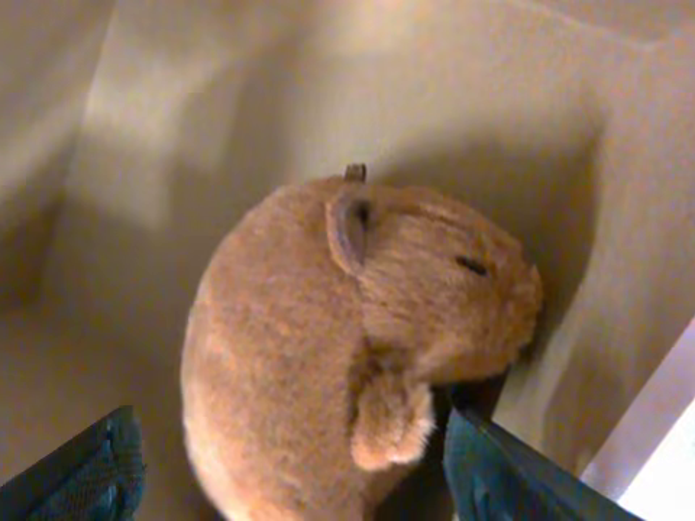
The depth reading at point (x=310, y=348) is 11 centimetres.
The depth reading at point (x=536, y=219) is 17 centimetres.
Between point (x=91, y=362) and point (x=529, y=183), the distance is 19 centimetres.
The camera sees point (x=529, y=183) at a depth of 17 centimetres.
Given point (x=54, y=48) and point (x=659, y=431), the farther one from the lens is point (x=54, y=48).
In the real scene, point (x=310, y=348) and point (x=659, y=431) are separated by 7 centimetres, point to point.
